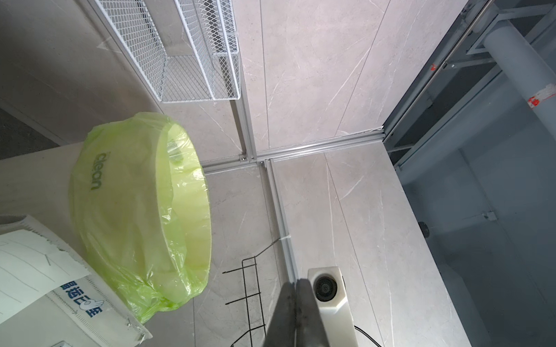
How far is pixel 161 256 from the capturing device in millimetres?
290

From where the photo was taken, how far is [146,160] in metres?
0.295

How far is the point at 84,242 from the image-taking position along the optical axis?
276 millimetres

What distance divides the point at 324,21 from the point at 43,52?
1.603 ft

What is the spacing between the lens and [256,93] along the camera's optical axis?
0.581 meters

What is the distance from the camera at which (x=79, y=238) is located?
276 millimetres

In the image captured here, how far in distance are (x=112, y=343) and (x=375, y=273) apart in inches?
26.67

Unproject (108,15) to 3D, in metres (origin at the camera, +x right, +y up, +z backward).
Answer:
(-0.186, 0.164, -0.265)

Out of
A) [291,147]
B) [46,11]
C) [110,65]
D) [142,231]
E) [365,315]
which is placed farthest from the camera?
[291,147]

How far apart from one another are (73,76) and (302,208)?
64.6cm

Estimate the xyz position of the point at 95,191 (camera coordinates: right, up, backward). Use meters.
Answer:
(-0.209, -0.019, -0.284)

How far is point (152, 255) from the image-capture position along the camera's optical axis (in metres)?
0.287

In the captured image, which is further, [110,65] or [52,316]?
[110,65]

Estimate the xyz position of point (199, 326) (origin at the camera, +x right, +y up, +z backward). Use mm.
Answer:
(-214, -399, -671)

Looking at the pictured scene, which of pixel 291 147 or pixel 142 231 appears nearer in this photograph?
pixel 142 231

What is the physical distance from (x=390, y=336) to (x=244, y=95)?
2.433ft

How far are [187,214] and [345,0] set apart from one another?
1.689 feet

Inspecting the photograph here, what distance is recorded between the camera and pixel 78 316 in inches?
8.70

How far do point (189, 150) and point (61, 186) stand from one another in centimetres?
22.0

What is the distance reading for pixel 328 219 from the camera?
30.77 inches

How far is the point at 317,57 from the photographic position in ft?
1.698

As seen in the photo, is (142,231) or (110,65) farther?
(110,65)

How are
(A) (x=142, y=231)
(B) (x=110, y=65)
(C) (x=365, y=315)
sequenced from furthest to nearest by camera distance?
1. (C) (x=365, y=315)
2. (B) (x=110, y=65)
3. (A) (x=142, y=231)
